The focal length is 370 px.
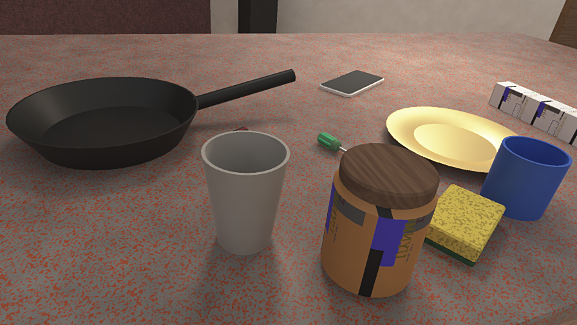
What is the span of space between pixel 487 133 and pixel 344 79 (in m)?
0.31

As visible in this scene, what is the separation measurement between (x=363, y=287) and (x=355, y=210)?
7.7cm

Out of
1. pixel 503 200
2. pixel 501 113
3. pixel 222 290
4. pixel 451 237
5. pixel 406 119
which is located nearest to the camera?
pixel 222 290

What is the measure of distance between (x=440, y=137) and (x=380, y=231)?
379 mm

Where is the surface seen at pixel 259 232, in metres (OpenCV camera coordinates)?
(-0.027, 0.065, 0.342)

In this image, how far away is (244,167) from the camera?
1.221 ft

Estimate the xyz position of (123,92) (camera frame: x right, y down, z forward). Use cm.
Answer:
(-27.2, -11.6, 61.0)

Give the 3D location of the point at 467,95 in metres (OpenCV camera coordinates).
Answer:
(0.388, -0.144, 0.798)

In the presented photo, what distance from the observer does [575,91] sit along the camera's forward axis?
2.888 feet

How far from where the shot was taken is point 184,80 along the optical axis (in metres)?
0.75

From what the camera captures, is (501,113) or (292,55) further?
(292,55)

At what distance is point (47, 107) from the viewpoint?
539 mm

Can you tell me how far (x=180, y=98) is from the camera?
1.930 feet

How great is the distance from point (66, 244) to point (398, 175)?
0.31 metres

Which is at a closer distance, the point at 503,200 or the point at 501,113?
the point at 503,200

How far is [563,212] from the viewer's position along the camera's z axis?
0.46 metres

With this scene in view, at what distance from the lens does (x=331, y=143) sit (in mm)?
535

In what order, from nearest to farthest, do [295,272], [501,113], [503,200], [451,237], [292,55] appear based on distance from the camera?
[295,272] → [451,237] → [503,200] → [501,113] → [292,55]

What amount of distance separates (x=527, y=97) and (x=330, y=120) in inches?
14.83

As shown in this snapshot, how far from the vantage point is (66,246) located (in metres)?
0.35

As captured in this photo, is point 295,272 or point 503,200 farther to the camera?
point 503,200

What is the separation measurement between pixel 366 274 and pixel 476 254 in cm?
12.8

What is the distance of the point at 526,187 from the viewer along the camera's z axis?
1.361ft
